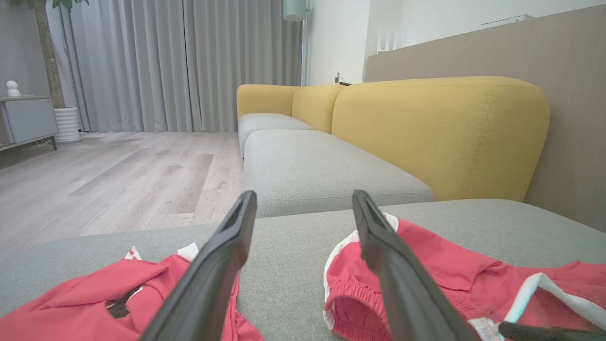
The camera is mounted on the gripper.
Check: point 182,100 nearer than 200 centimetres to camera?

nope

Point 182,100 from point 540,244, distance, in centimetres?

roughly 365.9 centimetres

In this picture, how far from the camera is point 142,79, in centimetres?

303.8 centimetres or so.

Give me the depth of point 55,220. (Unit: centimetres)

Around 104.3 centimetres.

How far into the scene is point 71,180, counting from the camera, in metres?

About 1.506 metres.

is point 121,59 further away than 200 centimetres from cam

yep

